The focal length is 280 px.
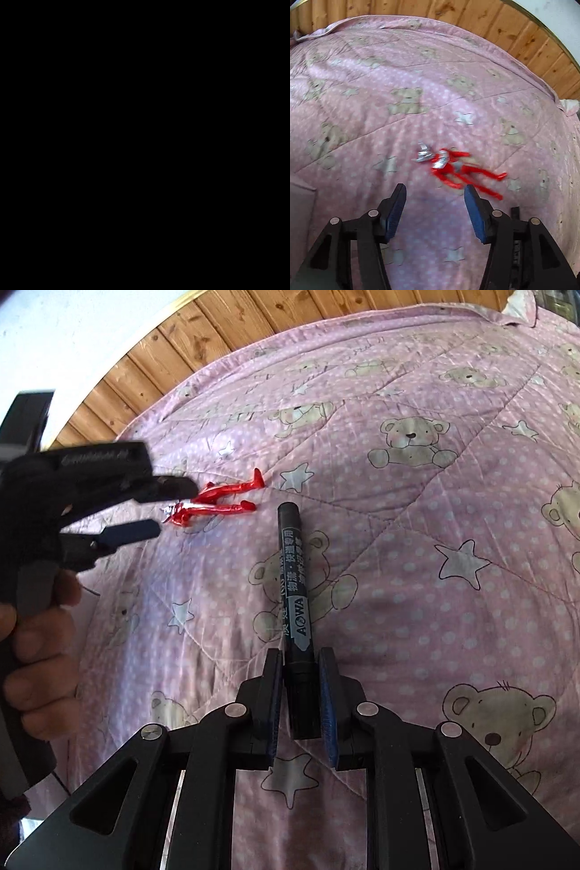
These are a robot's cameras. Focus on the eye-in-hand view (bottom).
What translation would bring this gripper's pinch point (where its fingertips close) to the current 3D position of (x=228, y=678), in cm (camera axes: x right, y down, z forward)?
(-3.9, 1.4, 1.3)

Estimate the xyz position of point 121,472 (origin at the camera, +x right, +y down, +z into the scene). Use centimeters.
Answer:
(-8.4, -5.3, 11.0)

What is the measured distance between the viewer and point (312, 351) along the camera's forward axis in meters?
0.346

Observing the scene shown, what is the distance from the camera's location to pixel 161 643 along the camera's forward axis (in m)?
0.180

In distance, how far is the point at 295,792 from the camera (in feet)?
0.319

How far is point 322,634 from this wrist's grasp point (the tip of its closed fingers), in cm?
1.8

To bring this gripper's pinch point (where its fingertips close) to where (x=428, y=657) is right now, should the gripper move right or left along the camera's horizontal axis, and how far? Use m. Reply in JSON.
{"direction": "right", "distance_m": 0.053}

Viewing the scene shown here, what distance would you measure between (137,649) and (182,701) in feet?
0.236

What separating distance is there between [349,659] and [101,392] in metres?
0.729

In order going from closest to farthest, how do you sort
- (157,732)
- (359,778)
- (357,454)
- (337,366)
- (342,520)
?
(157,732) → (359,778) → (342,520) → (357,454) → (337,366)

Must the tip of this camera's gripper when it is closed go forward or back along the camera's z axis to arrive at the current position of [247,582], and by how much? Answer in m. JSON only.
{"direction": "forward", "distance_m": 0.038}

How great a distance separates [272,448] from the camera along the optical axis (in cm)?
22.8

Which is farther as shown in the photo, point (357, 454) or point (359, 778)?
point (357, 454)

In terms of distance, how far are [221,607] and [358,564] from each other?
0.087 m

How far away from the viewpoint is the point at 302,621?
0.408 ft

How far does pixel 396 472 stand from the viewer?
15.3cm

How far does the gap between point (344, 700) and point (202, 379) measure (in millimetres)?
591

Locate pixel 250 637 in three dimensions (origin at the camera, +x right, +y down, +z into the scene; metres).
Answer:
(-0.022, 0.031, 0.147)

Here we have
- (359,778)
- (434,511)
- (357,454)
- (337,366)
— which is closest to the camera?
(359,778)

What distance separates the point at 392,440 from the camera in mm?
167

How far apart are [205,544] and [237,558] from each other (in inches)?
1.64

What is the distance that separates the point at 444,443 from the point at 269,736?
0.190 meters

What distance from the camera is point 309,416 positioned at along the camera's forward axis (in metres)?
0.228

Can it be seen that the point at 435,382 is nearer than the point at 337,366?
Yes

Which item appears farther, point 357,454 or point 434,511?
point 357,454

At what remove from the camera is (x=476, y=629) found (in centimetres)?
9.6

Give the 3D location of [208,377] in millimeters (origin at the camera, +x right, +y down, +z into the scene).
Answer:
(-166, -402, 420)
